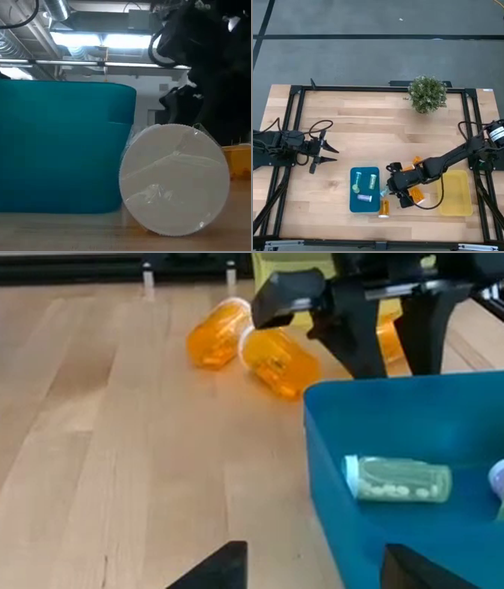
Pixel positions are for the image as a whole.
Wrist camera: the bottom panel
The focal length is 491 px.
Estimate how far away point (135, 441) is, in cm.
35.3
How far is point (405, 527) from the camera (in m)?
0.283
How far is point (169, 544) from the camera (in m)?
0.272
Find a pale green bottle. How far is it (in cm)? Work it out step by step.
Location: (402, 478)
Edge pixels: (396, 501), (399, 458)
Size in pixels = √((399 - 396)² + (501 - 458)²) = 43 px
True size ≈ 2.7 cm
Distance from the camera = focal length × true size / size in pixels = 491 × 2.7 / 43 = 30.8 cm
